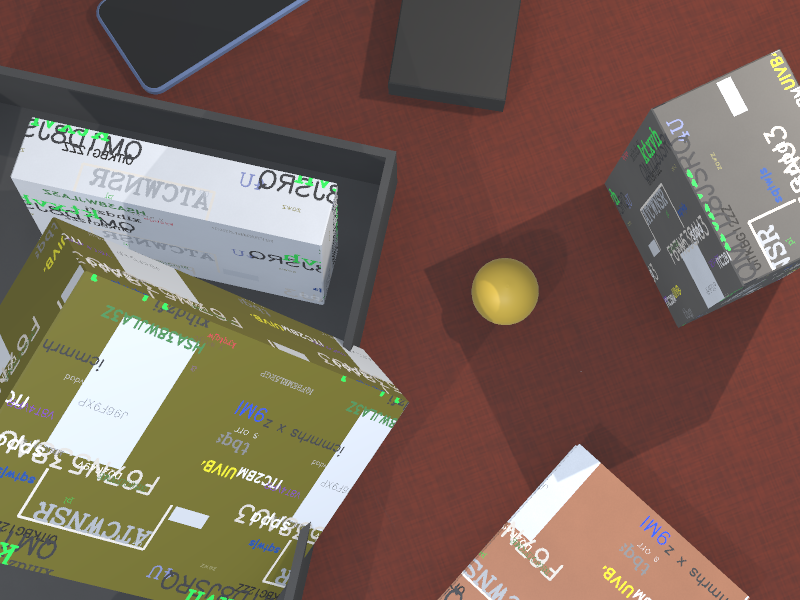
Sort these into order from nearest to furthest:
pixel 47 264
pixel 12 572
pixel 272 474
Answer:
pixel 47 264, pixel 272 474, pixel 12 572

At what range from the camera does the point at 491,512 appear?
2.647 ft

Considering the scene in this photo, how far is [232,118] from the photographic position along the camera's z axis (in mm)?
766

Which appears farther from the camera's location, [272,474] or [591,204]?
[591,204]

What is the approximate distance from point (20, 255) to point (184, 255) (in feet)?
0.376

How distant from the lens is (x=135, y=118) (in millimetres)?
804

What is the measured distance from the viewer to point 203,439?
673mm

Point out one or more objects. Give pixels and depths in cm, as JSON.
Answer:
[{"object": "ball", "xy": [505, 291], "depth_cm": 78.6}]

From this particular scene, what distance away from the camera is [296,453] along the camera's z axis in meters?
0.705

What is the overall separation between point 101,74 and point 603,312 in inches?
13.58

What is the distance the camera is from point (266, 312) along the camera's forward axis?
71.6cm

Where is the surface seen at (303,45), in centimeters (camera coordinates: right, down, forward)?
(-6.0, -16.0, 85.0)

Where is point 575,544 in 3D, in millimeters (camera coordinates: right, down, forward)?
(102, 142, 785)

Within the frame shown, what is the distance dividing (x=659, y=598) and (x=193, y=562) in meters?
0.269

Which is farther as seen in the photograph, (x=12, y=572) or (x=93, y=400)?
(x=12, y=572)

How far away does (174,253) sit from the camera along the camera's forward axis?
2.583 feet

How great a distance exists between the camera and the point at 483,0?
32.60 inches

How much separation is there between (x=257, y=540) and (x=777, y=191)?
32.3cm
